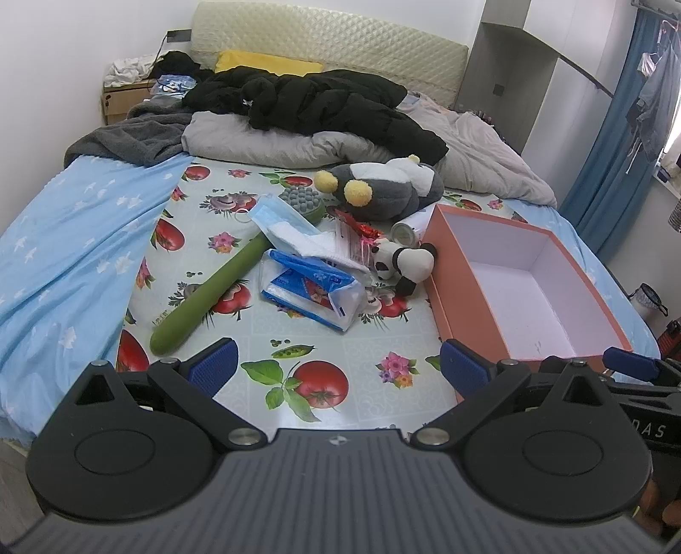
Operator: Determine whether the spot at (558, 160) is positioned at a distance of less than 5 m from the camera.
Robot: yes
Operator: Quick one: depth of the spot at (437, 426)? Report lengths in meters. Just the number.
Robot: 0.062
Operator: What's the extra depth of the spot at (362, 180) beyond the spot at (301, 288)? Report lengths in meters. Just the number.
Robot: 0.169
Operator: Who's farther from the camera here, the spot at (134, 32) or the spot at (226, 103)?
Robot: spot at (134, 32)
